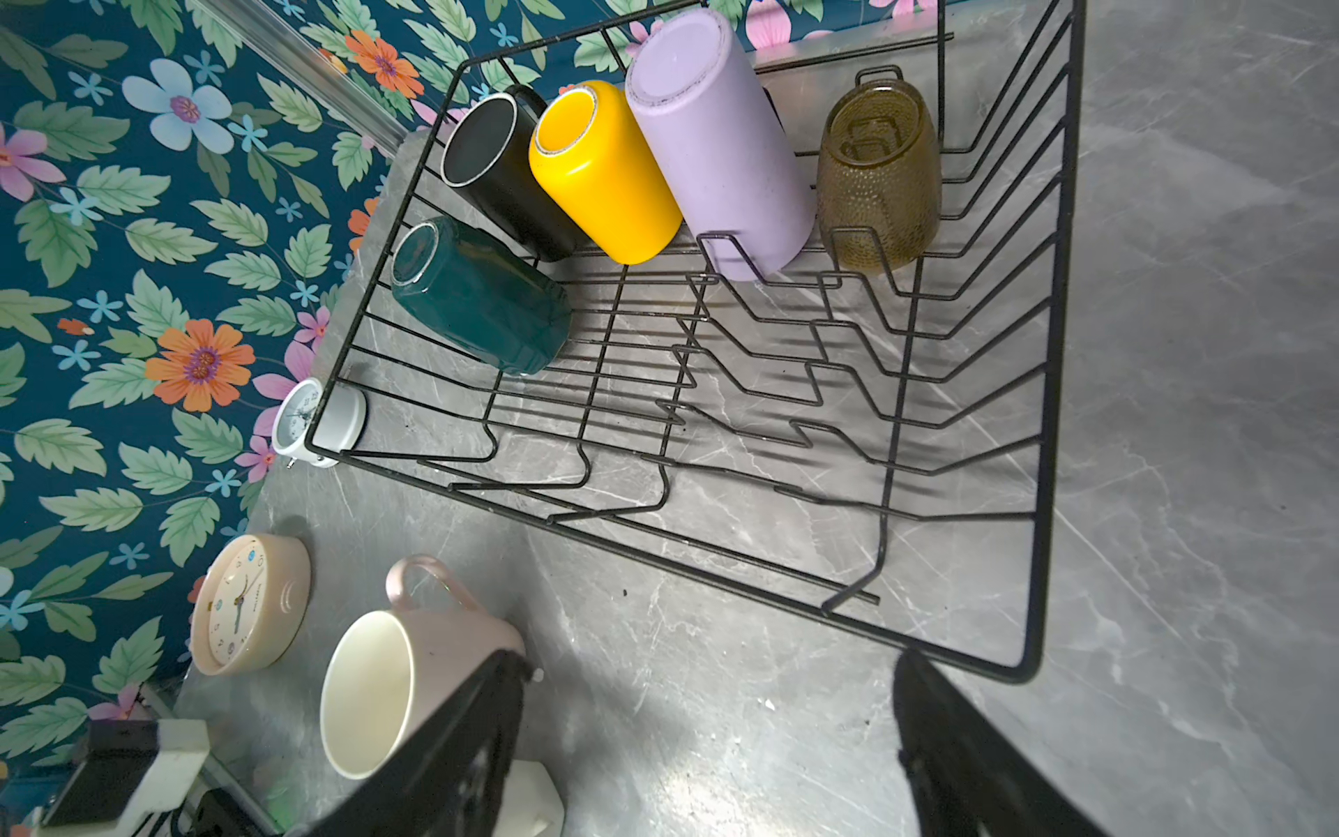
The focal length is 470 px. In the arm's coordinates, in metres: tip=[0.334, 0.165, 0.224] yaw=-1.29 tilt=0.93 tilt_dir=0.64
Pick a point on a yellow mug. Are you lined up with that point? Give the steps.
Yellow mug: pixel (593, 164)
Where the gripper would land if lowered vertically: (850, 626)
Gap right in the image ≈ -0.111 m
Gap up in the image ≈ 0.258 m
Image right, in the arm's axes = (cos(yaw), sin(yaw)) = (cos(-1.29), sin(-1.29)) = (0.277, -0.961)
Image up, in the arm's axes = (-sin(yaw), cos(yaw)) = (0.961, 0.277)
Move = gap right · image right + gap up · image up = -0.111 · (0.277, -0.961) + 0.258 · (0.961, 0.277) = (0.217, 0.178) m
Target = tip + move = (0.334, 0.165) + (0.217, 0.178) = (0.551, 0.343) m
Distance to move = √(0.217² + 0.178²) = 0.281 m
Lined up (within 0.02 m)? 0.281 ≥ 0.02, so no
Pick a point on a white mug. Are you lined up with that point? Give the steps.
White mug: pixel (379, 681)
Where the gripper would land if lowered vertically: (850, 626)
Gap right in the image ≈ -0.290 m
Gap up in the image ≈ -0.033 m
Image right, in the arm's axes = (cos(yaw), sin(yaw)) = (cos(-1.29), sin(-1.29)) = (0.277, -0.961)
Image up, in the arm's axes = (-sin(yaw), cos(yaw)) = (0.961, 0.277)
Move = gap right · image right + gap up · image up = -0.290 · (0.277, -0.961) + (-0.033) · (0.961, 0.277) = (-0.112, 0.270) m
Target = tip + move = (0.334, 0.165) + (-0.112, 0.270) = (0.222, 0.435) m
Distance to move = √((-0.112)² + 0.270²) = 0.292 m
Lined up (within 0.02 m)? 0.292 ≥ 0.02, so no
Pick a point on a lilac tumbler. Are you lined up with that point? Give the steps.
Lilac tumbler: pixel (699, 102)
Where the gripper would land if lowered vertically: (850, 626)
Gap right in the image ≈ -0.020 m
Gap up in the image ≈ 0.219 m
Image right, in the arm's axes = (cos(yaw), sin(yaw)) = (cos(-1.29), sin(-1.29)) = (0.277, -0.961)
Image up, in the arm's axes = (-sin(yaw), cos(yaw)) = (0.961, 0.277)
Move = gap right · image right + gap up · image up = -0.020 · (0.277, -0.961) + 0.219 · (0.961, 0.277) = (0.205, 0.080) m
Target = tip + move = (0.334, 0.165) + (0.205, 0.080) = (0.539, 0.245) m
Distance to move = √(0.205² + 0.080²) = 0.220 m
Lined up (within 0.02 m)? 0.220 ≥ 0.02, so no
